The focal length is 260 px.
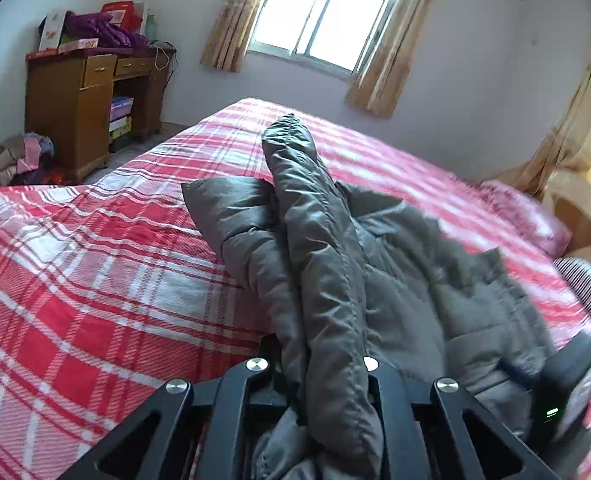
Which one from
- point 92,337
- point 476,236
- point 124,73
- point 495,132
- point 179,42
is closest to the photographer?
point 92,337

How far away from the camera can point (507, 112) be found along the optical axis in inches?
74.55

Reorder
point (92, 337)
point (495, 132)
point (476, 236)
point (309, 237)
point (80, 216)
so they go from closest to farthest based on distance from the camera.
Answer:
point (309, 237) < point (92, 337) < point (80, 216) < point (476, 236) < point (495, 132)

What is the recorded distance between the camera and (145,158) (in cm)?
44.6

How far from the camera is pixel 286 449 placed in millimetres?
64

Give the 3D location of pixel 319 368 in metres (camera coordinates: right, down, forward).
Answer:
(0.007, 0.041, 0.078)

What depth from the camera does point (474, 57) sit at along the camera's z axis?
1728 mm

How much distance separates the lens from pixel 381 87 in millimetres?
1956

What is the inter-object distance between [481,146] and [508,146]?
1.050 ft

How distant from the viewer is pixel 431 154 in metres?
2.358

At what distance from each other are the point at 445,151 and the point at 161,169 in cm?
271.7

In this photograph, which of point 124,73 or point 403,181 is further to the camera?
point 124,73

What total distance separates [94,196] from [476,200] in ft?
5.099

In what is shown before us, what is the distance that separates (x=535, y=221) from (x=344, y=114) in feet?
5.912

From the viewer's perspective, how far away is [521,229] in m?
1.111

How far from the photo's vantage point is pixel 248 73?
6.485 feet

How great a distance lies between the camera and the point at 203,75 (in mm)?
1929

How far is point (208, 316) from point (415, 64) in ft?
8.612

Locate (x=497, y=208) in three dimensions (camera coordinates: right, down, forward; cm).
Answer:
(122.9, -20.1, 128.2)

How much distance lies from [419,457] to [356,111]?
2.524 m

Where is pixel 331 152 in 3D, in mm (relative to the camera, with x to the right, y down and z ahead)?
(114, -284, 832)

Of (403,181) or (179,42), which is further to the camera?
(179,42)

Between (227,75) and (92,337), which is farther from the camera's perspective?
(227,75)
